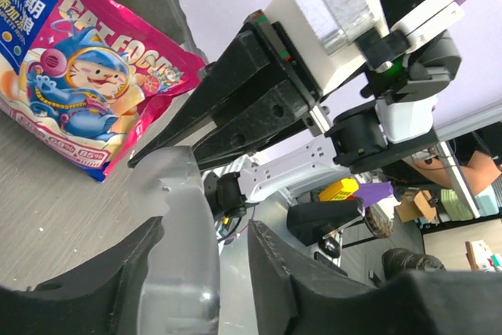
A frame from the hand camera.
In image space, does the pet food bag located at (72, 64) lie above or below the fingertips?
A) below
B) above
B
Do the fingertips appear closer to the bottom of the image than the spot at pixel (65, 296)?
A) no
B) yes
A
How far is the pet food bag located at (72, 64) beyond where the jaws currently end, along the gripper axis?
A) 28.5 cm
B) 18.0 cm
A
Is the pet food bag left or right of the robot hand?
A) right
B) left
B
